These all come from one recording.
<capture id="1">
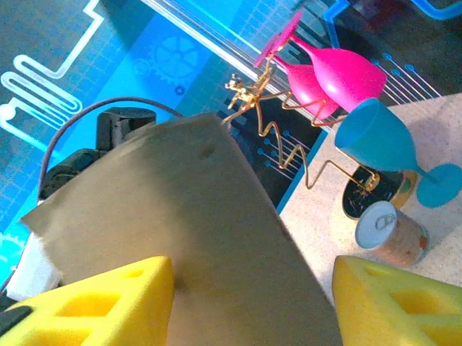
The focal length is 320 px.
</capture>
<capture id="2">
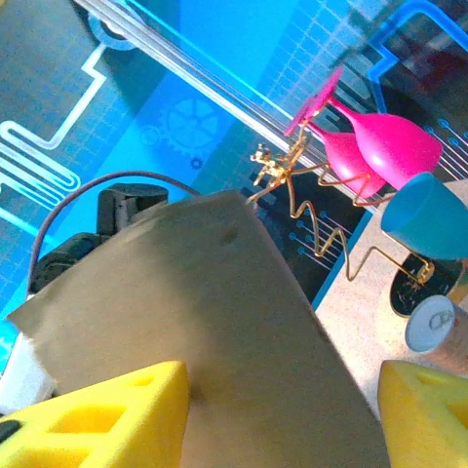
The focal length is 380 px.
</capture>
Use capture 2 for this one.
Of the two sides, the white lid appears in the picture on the right.
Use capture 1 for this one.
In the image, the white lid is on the right.
